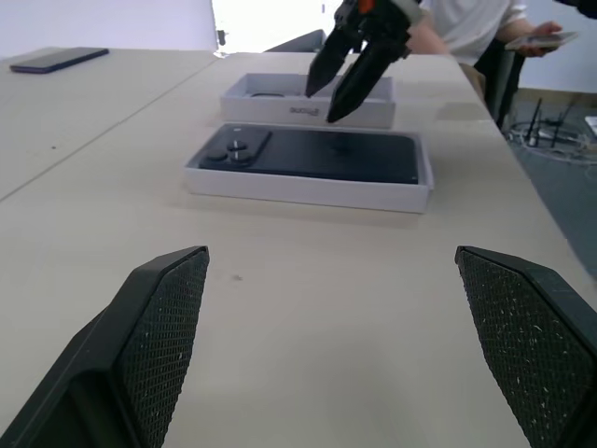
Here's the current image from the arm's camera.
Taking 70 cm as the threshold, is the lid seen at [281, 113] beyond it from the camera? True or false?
False.
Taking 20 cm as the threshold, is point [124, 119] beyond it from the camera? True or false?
True.
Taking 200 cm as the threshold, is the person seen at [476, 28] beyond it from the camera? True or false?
False.
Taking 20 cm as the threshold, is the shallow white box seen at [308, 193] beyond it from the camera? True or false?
True.
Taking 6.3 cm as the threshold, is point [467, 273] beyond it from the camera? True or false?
True.
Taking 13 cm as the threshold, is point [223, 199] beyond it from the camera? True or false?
True.
